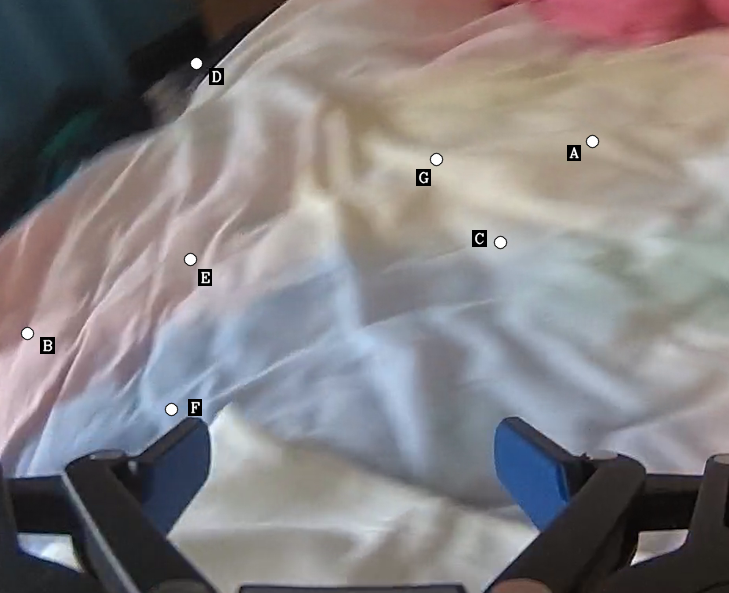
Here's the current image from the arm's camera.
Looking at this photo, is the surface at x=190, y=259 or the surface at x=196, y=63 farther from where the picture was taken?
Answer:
The surface at x=196, y=63
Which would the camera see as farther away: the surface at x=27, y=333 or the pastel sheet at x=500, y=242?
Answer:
The surface at x=27, y=333
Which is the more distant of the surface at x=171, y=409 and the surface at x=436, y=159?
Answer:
The surface at x=436, y=159
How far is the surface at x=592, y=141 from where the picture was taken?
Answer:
Approx. 354 mm
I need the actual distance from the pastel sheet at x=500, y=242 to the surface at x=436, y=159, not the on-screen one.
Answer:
Approx. 98 mm
